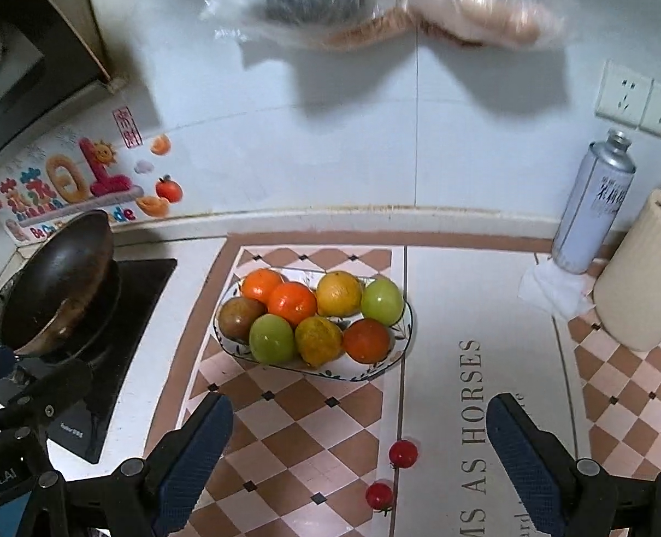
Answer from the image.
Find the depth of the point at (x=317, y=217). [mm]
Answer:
581 mm
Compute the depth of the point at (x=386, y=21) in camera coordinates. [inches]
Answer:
11.7 in
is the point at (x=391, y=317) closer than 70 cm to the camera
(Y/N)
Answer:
Y
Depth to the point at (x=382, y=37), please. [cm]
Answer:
32.0 cm
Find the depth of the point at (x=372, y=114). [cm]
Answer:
43.5 cm
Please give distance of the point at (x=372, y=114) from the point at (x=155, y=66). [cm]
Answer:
34.1 cm
